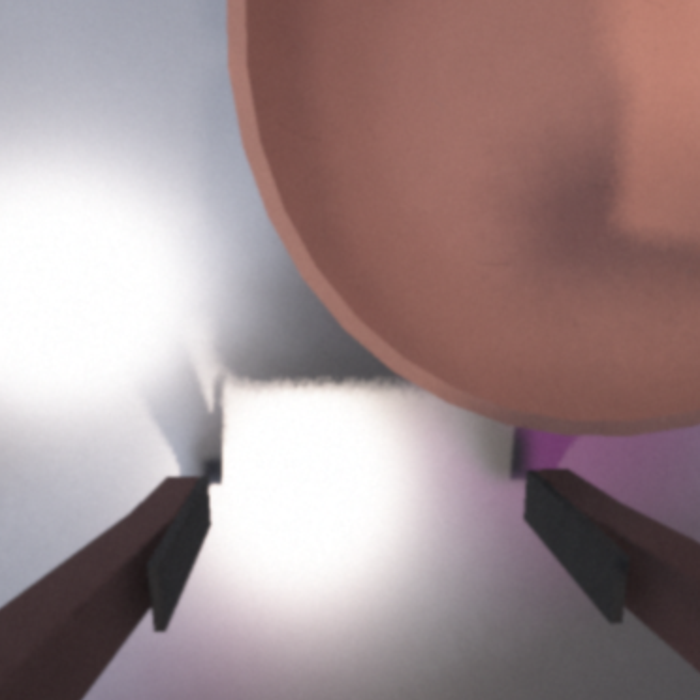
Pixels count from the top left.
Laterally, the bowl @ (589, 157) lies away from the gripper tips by 0.048 m to the right.
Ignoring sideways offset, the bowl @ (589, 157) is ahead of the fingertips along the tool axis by 0.007 m.
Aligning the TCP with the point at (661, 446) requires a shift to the right.
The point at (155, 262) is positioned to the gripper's left.
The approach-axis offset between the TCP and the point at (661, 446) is 0.012 m.
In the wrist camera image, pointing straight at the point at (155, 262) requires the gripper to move up.
